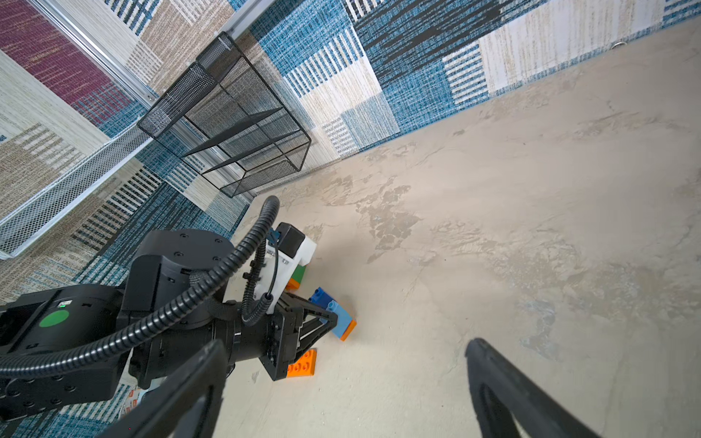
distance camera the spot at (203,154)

86.3 centimeters

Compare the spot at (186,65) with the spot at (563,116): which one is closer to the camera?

the spot at (563,116)

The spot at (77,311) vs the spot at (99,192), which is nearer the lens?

the spot at (77,311)

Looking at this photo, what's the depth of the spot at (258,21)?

55.2 centimeters

